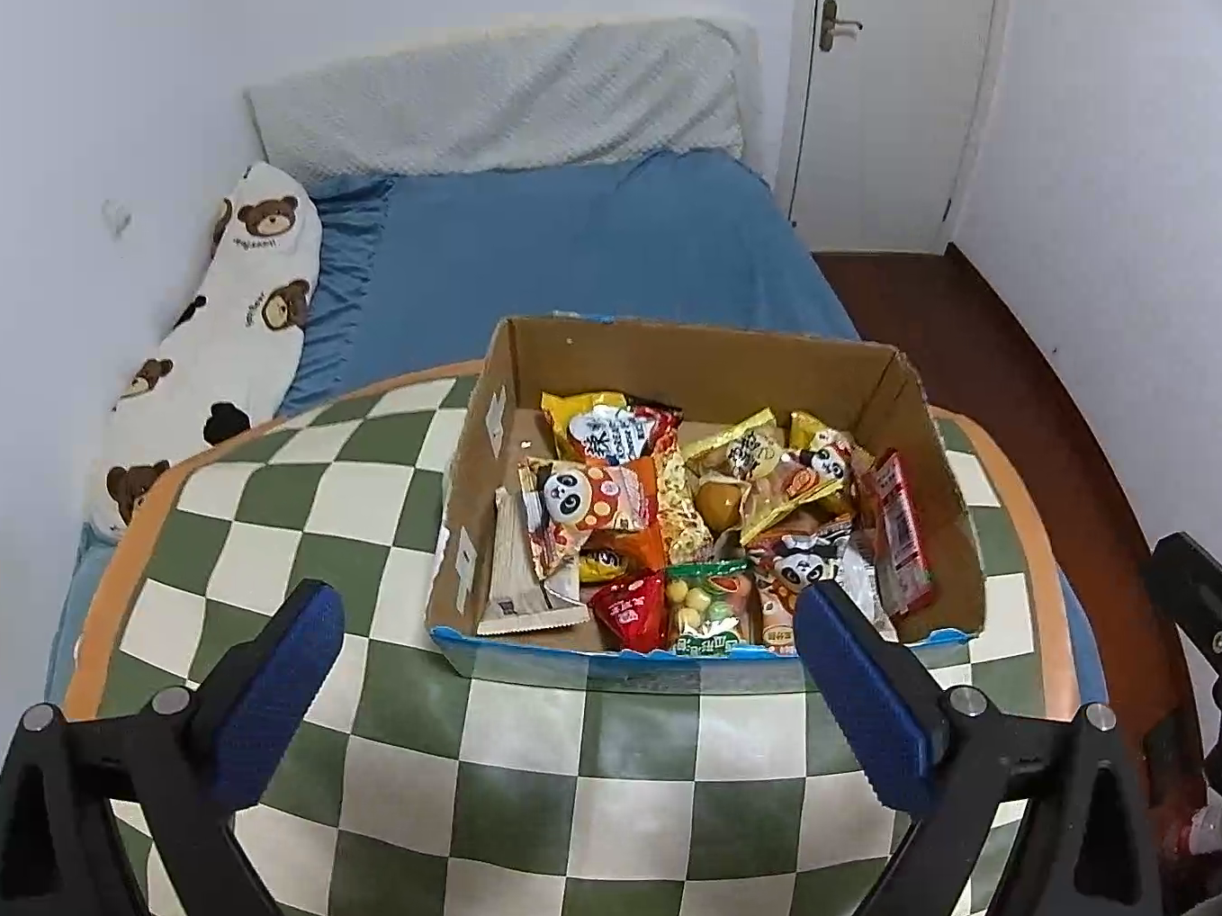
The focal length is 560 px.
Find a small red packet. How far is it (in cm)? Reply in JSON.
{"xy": [630, 613], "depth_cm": 33.6}
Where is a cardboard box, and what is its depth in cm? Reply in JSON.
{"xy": [720, 373], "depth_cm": 44.2}
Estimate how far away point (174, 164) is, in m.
1.023
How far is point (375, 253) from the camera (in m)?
1.306
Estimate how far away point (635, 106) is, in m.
1.447
